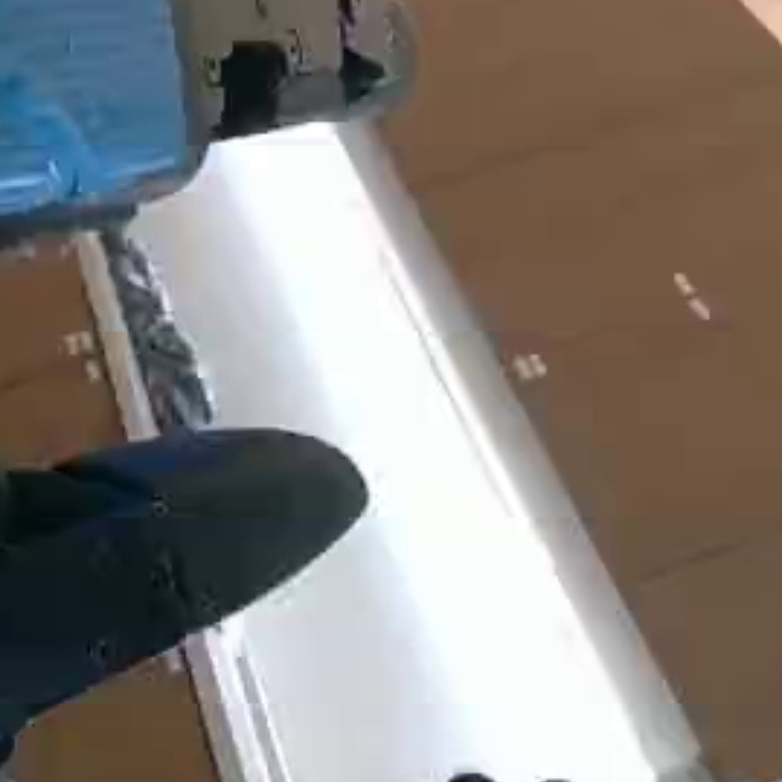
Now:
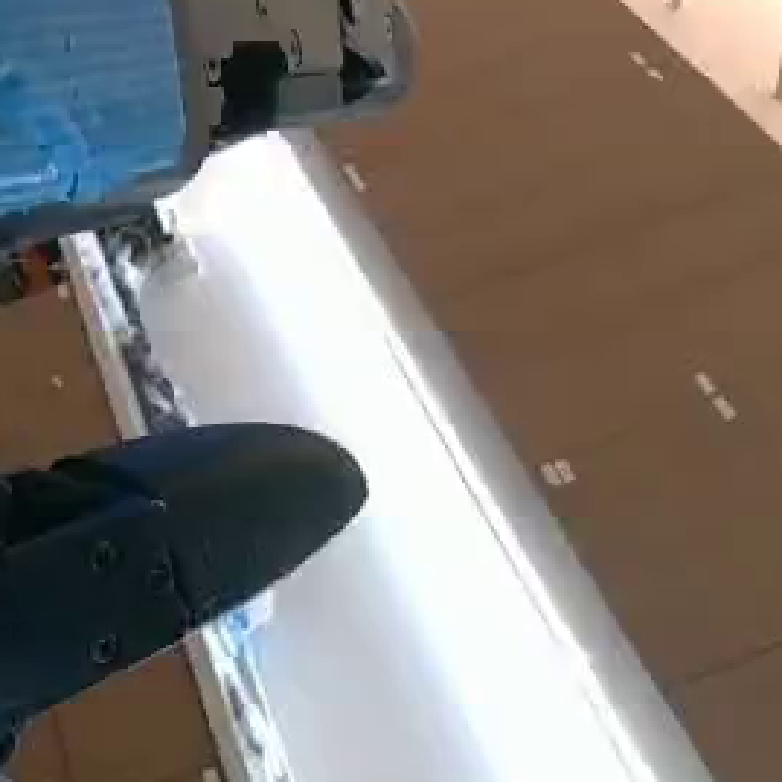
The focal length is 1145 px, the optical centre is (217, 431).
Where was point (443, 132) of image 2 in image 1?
[437, 11]
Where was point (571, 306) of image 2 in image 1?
[555, 199]
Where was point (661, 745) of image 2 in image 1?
[613, 638]
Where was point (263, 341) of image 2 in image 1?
[241, 221]
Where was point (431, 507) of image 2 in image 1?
[402, 396]
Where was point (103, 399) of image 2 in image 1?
[76, 273]
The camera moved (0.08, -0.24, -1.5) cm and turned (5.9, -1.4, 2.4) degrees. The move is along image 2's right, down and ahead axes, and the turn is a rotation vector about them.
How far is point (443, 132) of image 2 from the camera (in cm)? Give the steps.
In image 1: (437, 11)
Lens distortion: small
Corrected for the turn = (437, 11) rotated by (-5.9, 1.4, -2.4) degrees = (444, 130)
Disparity in y = 130 − 132 = -2 px, too small to triangulate
Estimated depth ≈ 284.2 cm
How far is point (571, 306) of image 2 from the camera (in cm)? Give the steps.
In image 1: (555, 199)
Lens distortion: small
Corrected for the turn = (555, 199) rotated by (-5.9, 1.4, -2.4) degrees = (572, 304)
Disparity in y = 304 − 306 = -2 px, too small to triangulate
Estimated depth ≈ 235.4 cm
